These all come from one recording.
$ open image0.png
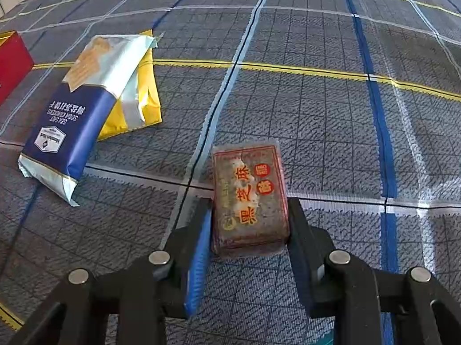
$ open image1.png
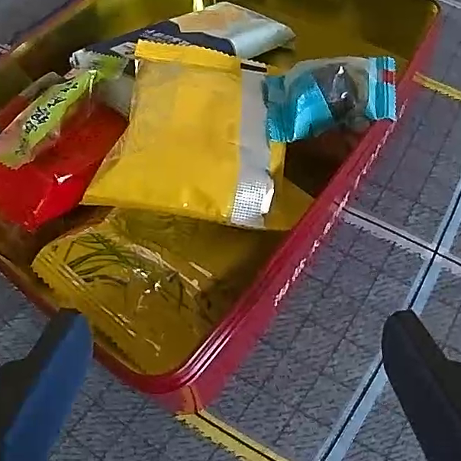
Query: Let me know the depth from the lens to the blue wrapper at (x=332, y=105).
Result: About 17.9 centimetres.
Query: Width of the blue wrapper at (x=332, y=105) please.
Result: About 2.9 centimetres.
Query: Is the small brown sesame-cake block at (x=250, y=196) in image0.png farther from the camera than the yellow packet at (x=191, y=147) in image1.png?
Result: No.
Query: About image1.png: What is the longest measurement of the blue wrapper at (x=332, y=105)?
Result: About 5.5 centimetres.
